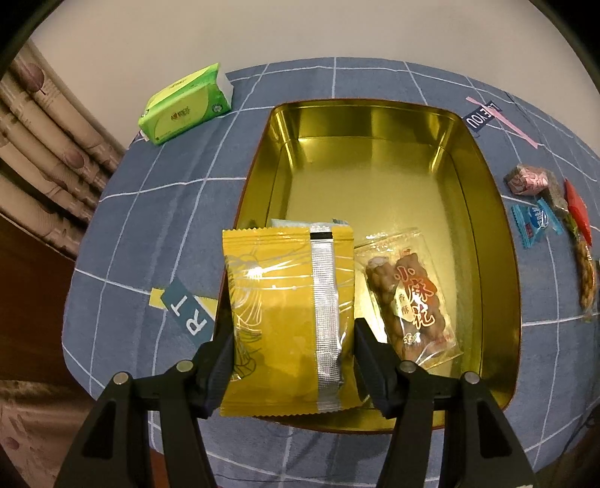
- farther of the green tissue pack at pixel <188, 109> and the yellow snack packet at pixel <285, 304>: the green tissue pack
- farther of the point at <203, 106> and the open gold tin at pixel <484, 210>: the point at <203, 106>
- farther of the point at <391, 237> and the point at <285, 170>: the point at <285, 170>
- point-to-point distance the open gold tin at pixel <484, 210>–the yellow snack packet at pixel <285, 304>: 15.9 centimeters
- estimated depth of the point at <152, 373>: 15.8 centimeters
